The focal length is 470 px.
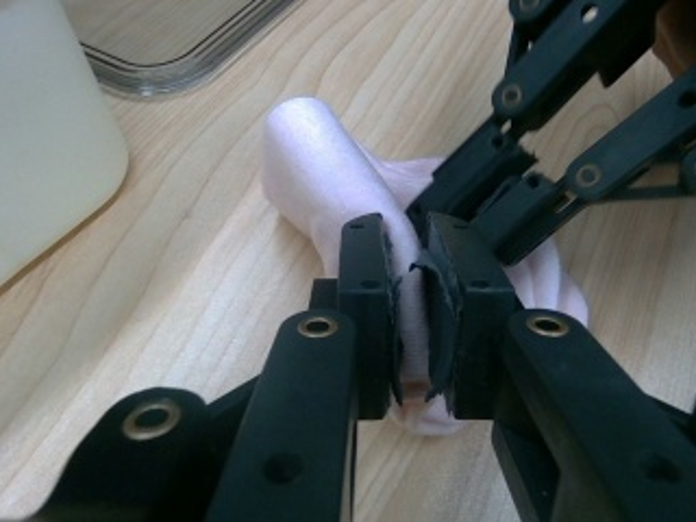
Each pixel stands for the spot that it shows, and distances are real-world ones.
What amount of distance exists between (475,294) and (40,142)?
129 mm

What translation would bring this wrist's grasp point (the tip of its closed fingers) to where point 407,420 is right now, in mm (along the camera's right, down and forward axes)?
(-1, 36, 1)

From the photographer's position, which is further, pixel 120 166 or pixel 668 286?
pixel 120 166

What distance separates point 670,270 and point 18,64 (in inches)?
7.75

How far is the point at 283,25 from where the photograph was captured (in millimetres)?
229

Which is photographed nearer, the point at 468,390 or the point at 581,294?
the point at 468,390

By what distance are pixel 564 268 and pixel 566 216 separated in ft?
0.153

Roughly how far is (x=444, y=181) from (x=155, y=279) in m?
0.097

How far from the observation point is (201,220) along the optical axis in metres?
0.166

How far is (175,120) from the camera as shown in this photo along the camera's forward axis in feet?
0.636

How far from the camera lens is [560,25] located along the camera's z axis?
0.350 feet

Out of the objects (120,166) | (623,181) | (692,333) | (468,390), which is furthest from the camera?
(120,166)

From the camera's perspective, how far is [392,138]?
7.30 inches

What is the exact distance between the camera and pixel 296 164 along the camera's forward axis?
0.105 meters

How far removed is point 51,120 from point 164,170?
0.152 feet

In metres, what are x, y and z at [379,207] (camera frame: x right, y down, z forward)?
(0.007, -0.011, 0.100)

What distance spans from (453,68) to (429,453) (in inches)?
6.41

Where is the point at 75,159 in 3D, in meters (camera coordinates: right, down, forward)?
(-0.084, -0.031, 0.149)

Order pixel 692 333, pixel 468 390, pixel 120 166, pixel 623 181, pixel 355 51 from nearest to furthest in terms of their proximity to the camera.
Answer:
pixel 468 390
pixel 623 181
pixel 692 333
pixel 120 166
pixel 355 51

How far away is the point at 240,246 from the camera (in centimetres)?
16.0

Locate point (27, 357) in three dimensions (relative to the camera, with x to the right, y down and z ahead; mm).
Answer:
(-93, 28, 141)

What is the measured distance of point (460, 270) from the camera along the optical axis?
0.253ft

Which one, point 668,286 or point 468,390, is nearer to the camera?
point 468,390

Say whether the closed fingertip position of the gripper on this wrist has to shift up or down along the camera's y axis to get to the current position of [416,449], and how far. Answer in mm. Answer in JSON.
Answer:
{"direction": "down", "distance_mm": 48}

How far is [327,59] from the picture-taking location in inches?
8.41

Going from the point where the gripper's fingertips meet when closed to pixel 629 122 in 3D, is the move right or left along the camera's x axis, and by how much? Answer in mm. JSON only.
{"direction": "right", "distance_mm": 45}

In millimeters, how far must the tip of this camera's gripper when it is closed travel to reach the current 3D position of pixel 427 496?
58
